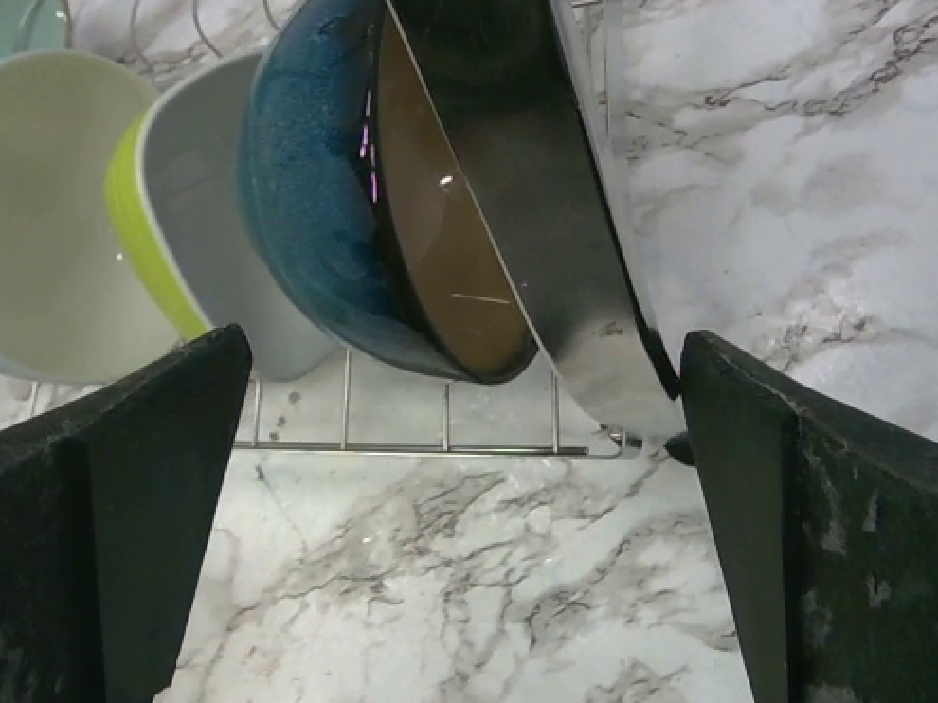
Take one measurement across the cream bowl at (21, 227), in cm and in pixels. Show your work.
Actual size: about 10.5 cm
Edges: (7, 60), (35, 377)
Size in the image = sqrt((35 - 7)^2 + (377 - 60)^2) = 318 px
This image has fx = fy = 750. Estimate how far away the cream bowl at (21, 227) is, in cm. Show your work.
Distance = focal length * actual size / size in the image = 750 * 10.5 / 318 = 24.8 cm
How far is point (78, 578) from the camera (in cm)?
9.1
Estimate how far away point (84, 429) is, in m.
0.095
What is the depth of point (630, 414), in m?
0.161
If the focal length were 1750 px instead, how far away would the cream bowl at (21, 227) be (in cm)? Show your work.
Distance = focal length * actual size / size in the image = 1750 * 10.5 / 318 = 57.8 cm
